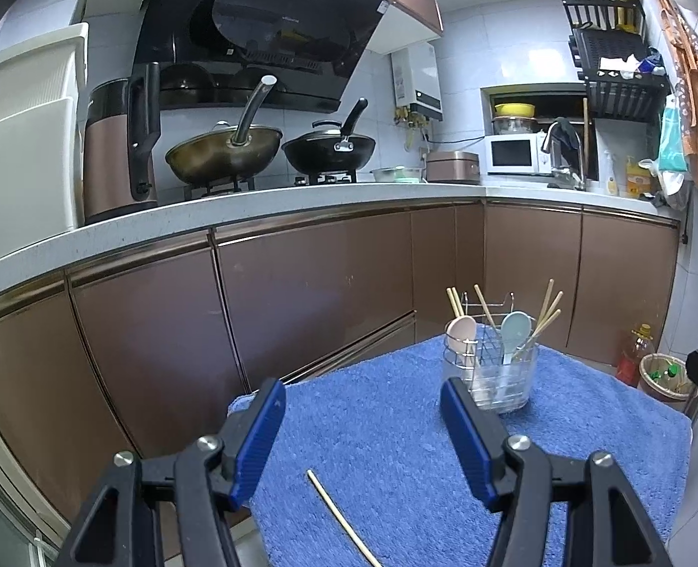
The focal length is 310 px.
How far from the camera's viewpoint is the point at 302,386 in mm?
519

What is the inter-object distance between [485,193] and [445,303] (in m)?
0.546

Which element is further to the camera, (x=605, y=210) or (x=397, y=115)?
(x=397, y=115)

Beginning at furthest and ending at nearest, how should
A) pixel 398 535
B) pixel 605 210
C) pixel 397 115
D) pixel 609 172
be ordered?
pixel 397 115 → pixel 609 172 → pixel 605 210 → pixel 398 535

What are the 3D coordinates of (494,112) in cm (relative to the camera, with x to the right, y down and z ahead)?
(92.1, -112.8, 160.9)

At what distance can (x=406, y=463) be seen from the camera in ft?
1.091

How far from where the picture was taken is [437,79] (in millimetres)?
1585

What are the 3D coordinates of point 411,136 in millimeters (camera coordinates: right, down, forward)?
(371, -908, 1711)

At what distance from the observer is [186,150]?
2.001 feet

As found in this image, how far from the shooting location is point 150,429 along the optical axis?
414mm

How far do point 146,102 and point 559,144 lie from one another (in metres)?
1.711

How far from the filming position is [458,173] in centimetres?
156.1

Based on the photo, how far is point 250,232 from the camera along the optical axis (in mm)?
523

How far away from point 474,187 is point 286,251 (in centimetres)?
89.6

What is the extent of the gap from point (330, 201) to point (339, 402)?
0.397 meters

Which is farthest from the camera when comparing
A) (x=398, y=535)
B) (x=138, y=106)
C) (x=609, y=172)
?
(x=609, y=172)

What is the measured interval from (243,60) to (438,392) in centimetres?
111.6

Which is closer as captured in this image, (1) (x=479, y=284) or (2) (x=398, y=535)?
(2) (x=398, y=535)

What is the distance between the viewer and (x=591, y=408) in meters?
0.346

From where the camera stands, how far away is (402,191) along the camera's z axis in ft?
2.608

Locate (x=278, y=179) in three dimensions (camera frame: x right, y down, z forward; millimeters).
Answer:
(-287, -421, 1173)

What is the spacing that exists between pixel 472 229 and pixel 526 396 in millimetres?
919

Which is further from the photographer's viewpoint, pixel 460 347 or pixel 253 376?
pixel 253 376
